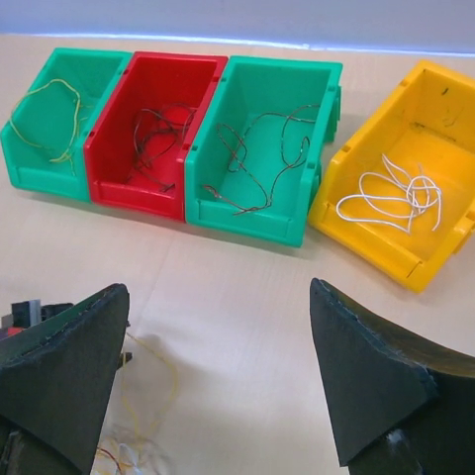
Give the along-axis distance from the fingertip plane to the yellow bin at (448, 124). 253 millimetres forward.
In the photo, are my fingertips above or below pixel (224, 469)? In the photo, the fingertips are above pixel (224, 469).
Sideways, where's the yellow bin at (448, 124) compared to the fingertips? Best guess: 222 millimetres right.
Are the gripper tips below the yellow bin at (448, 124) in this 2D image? Yes.
